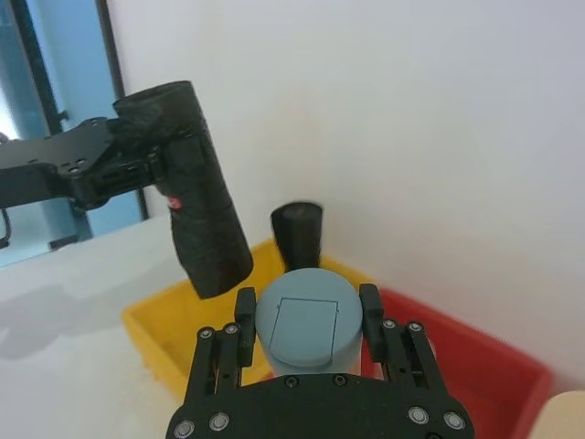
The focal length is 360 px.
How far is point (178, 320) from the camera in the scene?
16.94 inches

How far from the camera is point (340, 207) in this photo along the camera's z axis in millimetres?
437

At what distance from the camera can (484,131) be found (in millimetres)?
293

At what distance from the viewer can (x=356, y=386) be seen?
0.350ft

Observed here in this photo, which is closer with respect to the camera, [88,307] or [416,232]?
[416,232]

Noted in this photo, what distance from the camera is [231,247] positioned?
0.911 feet

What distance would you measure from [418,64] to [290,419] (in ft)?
1.01

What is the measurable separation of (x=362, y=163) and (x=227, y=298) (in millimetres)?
246

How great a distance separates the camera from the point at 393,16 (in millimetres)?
314

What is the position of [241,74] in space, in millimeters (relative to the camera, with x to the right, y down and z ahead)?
(-70, -196, 482)

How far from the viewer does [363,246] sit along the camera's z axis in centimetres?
43.1

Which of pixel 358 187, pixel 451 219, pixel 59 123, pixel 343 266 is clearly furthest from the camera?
pixel 59 123

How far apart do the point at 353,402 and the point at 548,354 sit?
0.31 m

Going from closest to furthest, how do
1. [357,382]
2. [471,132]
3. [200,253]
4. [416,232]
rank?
[357,382] → [200,253] → [471,132] → [416,232]

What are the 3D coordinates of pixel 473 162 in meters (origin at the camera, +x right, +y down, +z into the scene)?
(0.155, -0.050, 0.309)

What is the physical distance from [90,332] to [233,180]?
11.42 inches

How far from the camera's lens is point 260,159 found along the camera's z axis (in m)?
0.51

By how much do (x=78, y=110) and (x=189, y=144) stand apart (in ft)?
4.02

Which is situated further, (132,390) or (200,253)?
(132,390)

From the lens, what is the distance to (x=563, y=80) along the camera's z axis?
247 millimetres

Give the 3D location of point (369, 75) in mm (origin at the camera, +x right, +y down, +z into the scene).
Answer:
(74, -141, 350)

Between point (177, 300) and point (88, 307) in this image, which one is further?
point (88, 307)

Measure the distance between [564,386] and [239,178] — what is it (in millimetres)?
460
